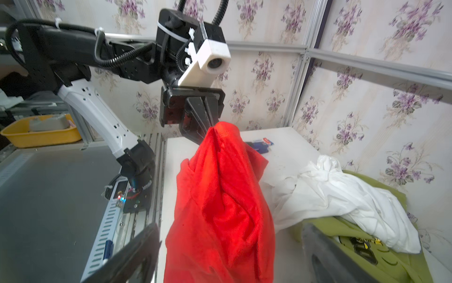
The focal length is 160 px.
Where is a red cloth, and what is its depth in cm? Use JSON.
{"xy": [220, 242], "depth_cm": 16.3}
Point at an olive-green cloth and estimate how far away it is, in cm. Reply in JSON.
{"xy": [391, 266], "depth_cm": 32.4}
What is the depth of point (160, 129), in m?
0.800
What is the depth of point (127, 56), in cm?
26.9
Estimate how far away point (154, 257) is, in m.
0.089
